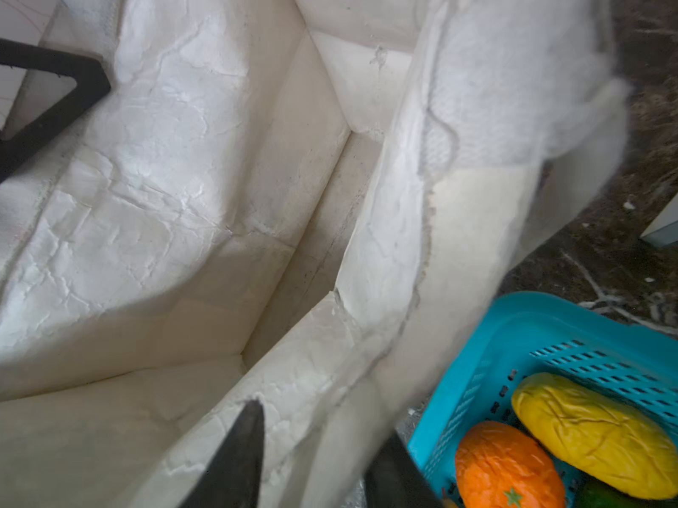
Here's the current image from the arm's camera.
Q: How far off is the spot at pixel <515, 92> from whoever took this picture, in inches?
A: 2.8 in or so.
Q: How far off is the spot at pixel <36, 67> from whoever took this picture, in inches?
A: 4.9 in or so.
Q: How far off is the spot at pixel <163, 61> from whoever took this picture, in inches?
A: 6.3 in or so.
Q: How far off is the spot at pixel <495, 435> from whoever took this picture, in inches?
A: 8.8 in or so.
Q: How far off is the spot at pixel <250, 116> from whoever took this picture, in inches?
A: 8.2 in or so.
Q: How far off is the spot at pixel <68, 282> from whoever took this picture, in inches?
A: 6.7 in or so.
